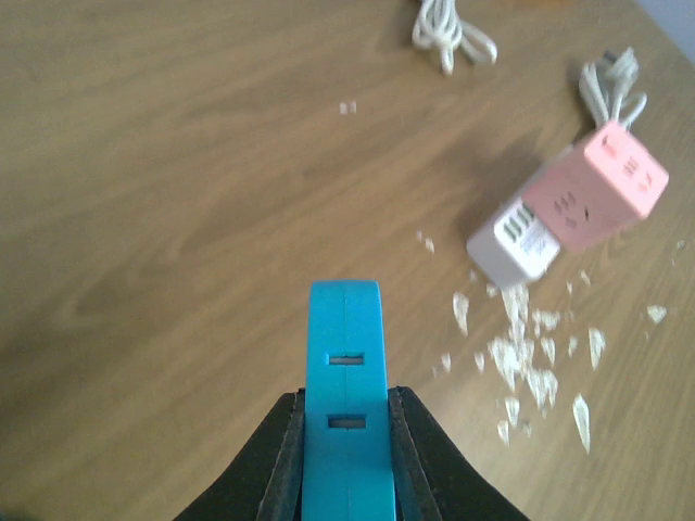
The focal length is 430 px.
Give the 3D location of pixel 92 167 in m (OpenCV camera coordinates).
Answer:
(-0.140, -0.054, 0.234)

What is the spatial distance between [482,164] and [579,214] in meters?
0.099

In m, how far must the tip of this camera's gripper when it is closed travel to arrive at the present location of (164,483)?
0.145

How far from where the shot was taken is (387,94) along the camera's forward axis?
35.1cm

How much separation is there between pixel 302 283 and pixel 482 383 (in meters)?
0.137

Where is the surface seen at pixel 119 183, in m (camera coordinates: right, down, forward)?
(-0.126, -0.045, 0.236)

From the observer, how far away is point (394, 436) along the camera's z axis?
0.079 m

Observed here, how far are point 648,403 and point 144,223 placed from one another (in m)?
0.392

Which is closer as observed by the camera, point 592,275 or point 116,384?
point 116,384

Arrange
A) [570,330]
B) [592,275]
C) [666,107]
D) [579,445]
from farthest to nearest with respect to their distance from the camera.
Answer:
[666,107] → [592,275] → [570,330] → [579,445]

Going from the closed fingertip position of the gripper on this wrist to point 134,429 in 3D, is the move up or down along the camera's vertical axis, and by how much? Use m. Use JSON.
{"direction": "down", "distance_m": 0.042}

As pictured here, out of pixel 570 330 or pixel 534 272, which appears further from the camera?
pixel 570 330

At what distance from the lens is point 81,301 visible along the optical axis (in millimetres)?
208

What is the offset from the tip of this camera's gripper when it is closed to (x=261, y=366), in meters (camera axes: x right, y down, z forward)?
(-0.046, 0.020, 0.135)

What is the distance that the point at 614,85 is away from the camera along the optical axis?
458mm

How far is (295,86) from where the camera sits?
315 millimetres

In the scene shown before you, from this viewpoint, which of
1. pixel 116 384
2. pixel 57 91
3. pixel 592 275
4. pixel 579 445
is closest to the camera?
pixel 116 384

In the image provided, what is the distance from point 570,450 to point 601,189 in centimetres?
17.8

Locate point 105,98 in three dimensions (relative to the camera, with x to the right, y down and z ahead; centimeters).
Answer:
(-14.3, -10.0, 25.2)

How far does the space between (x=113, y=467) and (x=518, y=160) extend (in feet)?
1.241

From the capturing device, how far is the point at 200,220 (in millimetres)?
247

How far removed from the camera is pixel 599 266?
37.7 cm

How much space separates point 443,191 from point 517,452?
192 mm

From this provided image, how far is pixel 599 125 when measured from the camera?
445 millimetres

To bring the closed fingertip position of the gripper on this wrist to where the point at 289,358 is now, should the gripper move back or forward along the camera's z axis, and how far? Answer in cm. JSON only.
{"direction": "forward", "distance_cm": 14.2}

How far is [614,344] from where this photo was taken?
13.67 inches

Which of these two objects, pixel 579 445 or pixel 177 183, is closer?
pixel 177 183
